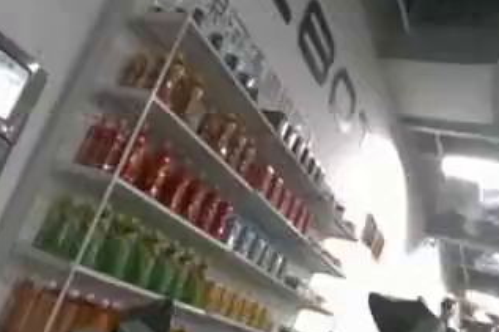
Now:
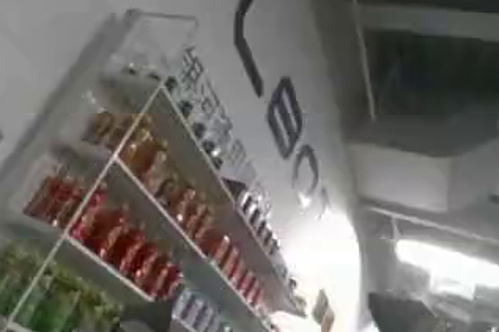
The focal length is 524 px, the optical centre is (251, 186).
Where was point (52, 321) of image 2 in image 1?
[115, 261]
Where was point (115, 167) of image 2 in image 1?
[155, 107]
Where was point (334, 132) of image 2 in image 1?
[368, 52]
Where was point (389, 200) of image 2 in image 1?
[431, 117]
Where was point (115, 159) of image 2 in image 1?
[154, 99]
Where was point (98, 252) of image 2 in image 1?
[149, 192]
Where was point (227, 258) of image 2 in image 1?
[273, 189]
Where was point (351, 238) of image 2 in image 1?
[395, 159]
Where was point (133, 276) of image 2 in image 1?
[185, 212]
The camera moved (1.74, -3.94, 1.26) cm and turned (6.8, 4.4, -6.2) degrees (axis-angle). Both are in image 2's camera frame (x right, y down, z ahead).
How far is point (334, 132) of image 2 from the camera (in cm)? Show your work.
Same point in image 1: (368, 52)
Lens distortion: small
Corrected for the turn = (368, 52) rotated by (-6.8, -4.4, 6.2) degrees = (334, 129)
Parallax in y = 129 - 132 = -3 px, too small to triangulate
Estimated depth ≈ 489.7 cm
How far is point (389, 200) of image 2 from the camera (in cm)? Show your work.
Same point in image 1: (431, 117)
Lens distortion: small
Corrected for the turn = (431, 117) rotated by (-6.8, -4.4, 6.2) degrees = (389, 197)
Parallax in y = 197 - 200 = -3 px, too small to triangulate
Estimated depth ≈ 593.6 cm
